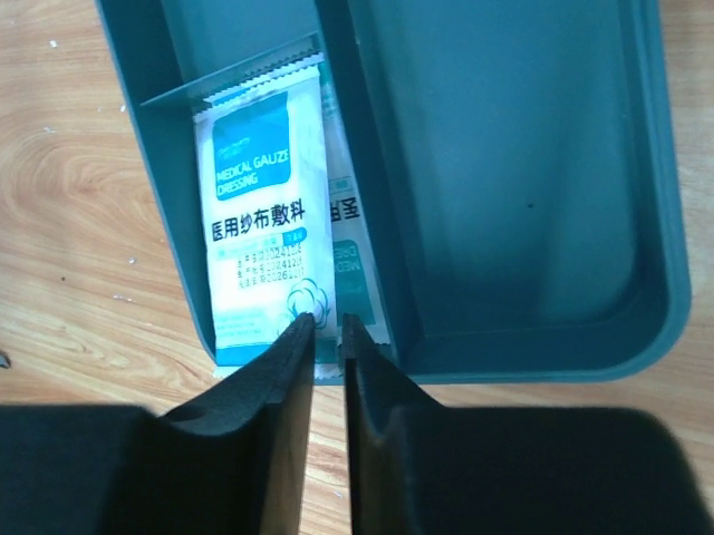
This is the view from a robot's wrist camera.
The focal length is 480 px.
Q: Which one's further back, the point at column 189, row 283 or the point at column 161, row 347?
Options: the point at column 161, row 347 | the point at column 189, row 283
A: the point at column 161, row 347
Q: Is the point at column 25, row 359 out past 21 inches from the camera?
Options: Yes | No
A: No
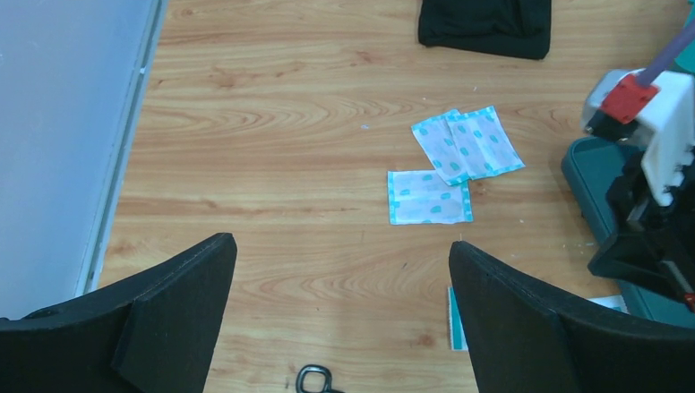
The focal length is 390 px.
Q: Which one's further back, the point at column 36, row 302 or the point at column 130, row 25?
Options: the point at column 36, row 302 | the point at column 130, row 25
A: the point at column 130, row 25
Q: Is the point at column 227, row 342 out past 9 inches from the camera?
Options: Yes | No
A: Yes
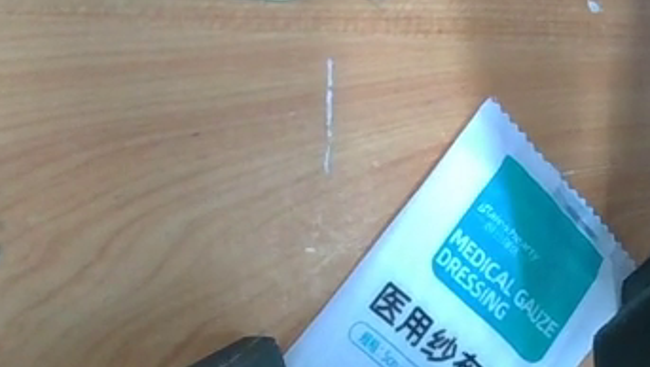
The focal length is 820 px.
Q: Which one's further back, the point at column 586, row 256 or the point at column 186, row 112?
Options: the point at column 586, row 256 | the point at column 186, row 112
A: the point at column 586, row 256
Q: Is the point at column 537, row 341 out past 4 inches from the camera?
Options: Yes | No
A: Yes
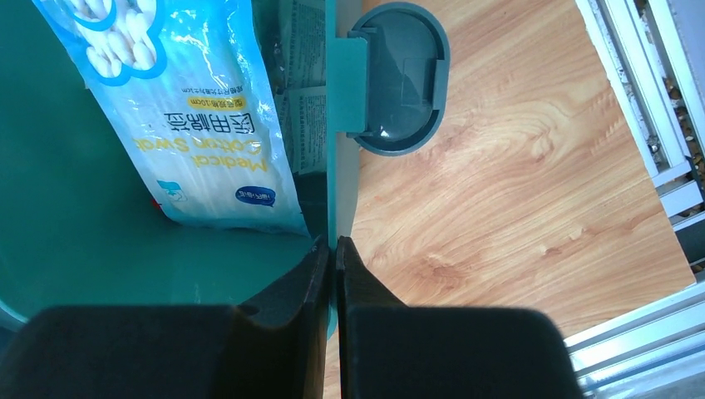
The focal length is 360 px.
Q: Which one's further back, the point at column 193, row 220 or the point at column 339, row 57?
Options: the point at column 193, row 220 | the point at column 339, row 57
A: the point at column 193, row 220
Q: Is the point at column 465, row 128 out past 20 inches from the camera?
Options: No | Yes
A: No
